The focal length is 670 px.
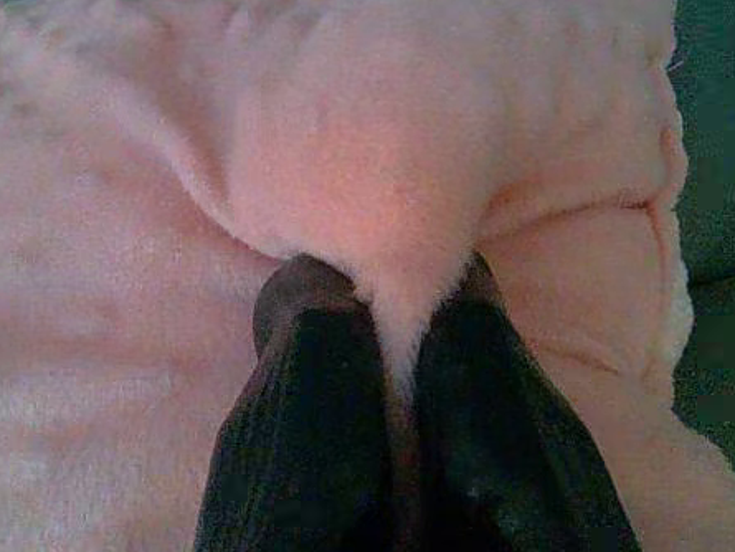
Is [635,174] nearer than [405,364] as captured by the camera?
No

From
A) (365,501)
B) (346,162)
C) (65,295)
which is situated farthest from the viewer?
(65,295)

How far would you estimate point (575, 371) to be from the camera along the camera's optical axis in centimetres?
10.5

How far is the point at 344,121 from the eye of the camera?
9.1 centimetres

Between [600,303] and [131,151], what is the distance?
3.45 inches

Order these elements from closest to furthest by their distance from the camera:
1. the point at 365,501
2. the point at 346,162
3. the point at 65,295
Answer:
the point at 365,501 → the point at 346,162 → the point at 65,295

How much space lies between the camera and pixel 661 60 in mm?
145

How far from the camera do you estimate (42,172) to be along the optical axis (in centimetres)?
12.2

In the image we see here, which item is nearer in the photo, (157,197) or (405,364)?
(405,364)

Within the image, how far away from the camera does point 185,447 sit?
8.8cm

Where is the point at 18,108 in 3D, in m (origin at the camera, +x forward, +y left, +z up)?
(0.135, 0.075, 0.036)

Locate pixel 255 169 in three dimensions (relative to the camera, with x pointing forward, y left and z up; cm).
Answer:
(10.0, 1.7, 1.6)

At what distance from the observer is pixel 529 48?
0.117 m

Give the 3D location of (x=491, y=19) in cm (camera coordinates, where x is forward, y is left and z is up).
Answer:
(12.0, -2.3, 4.7)

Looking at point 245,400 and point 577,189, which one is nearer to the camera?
point 245,400

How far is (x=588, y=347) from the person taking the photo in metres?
0.112

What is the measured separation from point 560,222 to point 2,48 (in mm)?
136

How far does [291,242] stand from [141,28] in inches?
3.34

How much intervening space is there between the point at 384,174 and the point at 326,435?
0.035 m

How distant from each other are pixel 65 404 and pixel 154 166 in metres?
0.043

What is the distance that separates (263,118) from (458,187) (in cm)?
3.6

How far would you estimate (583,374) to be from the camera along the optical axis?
105 millimetres

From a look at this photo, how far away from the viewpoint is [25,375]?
99mm
